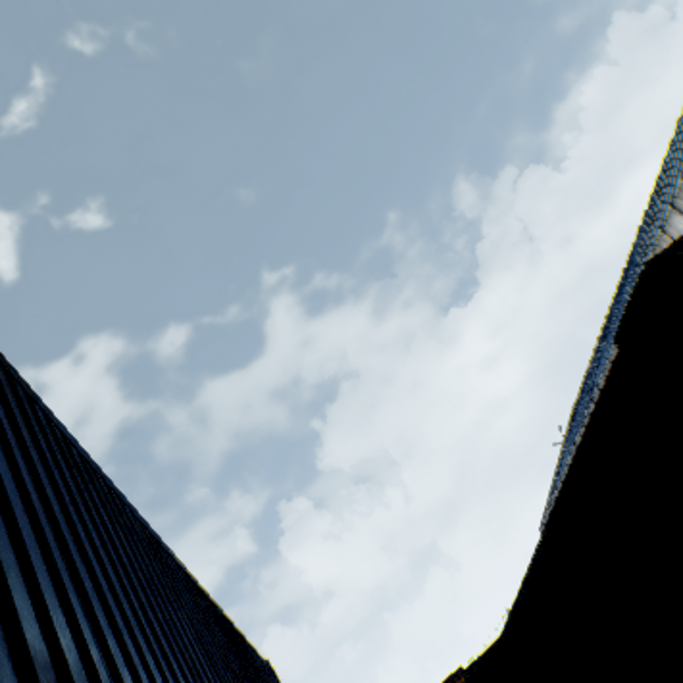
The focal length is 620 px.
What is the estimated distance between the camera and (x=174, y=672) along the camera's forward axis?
12.3 feet

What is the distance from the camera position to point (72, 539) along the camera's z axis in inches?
123

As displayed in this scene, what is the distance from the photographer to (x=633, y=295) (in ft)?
4.69

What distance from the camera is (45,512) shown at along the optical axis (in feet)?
9.56

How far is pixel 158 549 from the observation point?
6.30 m

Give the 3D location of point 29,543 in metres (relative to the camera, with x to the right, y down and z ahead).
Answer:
(-1.25, 0.79, 2.44)

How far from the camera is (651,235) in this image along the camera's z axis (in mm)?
31800

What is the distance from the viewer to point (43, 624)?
7.13ft

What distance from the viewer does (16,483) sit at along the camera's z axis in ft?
9.17

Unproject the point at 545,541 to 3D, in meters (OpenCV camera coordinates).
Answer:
(0.82, 0.80, 2.72)

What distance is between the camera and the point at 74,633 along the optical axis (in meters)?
2.44
